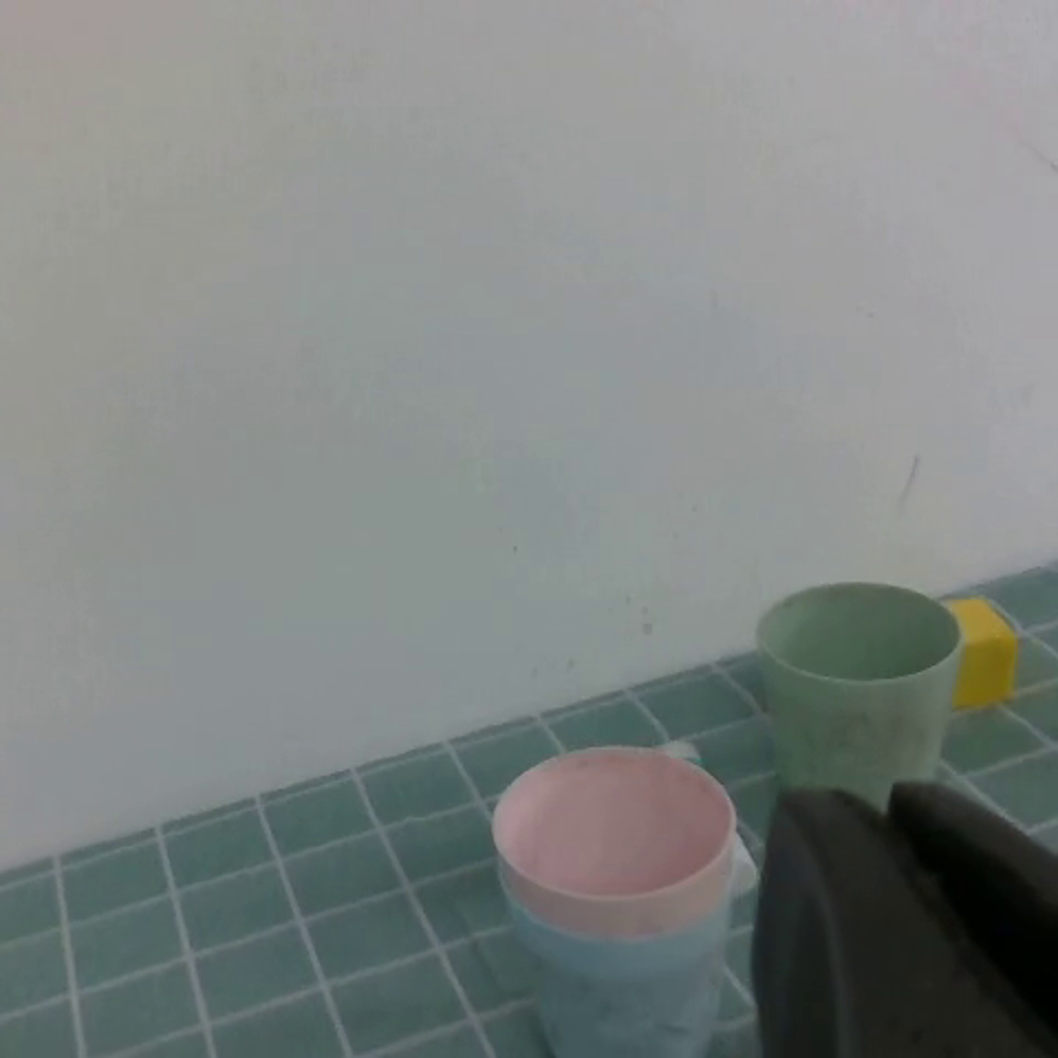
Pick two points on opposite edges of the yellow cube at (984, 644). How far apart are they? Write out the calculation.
True size ≈ 4.9 cm
Endpoints: (981, 600), (988, 703)
Size in the image = √((988 − 981)² + (703 − 600)²) = 103 px
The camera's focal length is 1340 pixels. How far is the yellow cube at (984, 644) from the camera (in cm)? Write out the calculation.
Distance = focal length × true size ÷ size in the image = 1340 × 4.9 ÷ 103 = 63.7 cm
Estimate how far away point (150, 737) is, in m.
0.636
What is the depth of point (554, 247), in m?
0.586
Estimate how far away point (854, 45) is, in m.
0.584
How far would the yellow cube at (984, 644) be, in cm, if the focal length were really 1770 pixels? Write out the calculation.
Distance = focal length × true size ÷ size in the image = 1770 × 4.9 ÷ 103 = 84.2 cm
